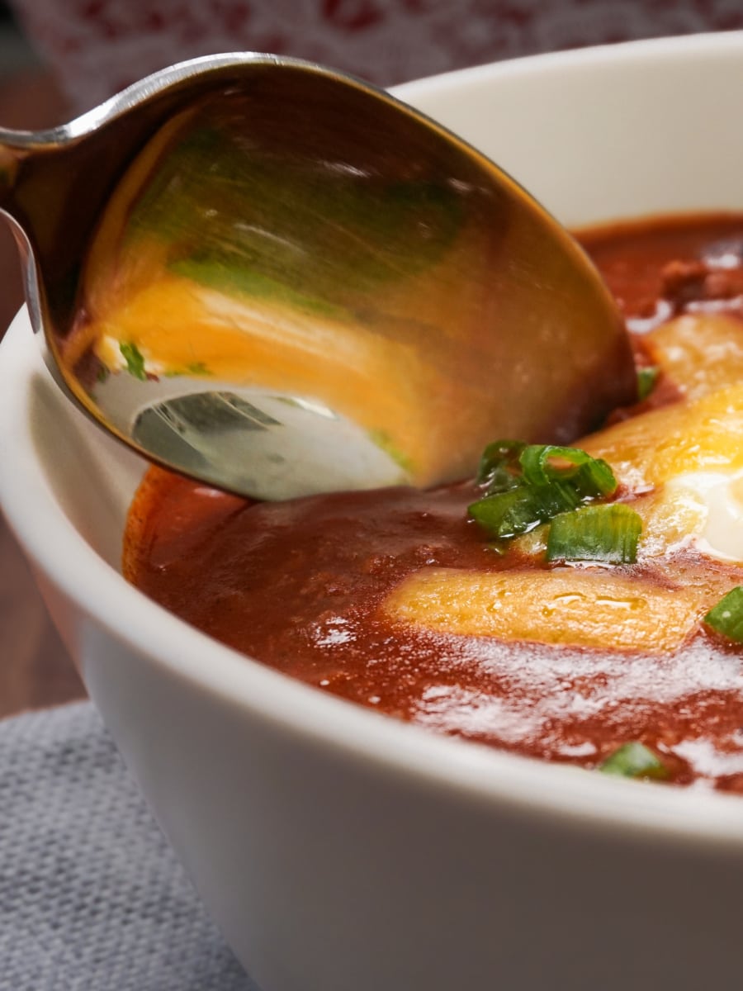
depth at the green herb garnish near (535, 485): 21.4 centimeters
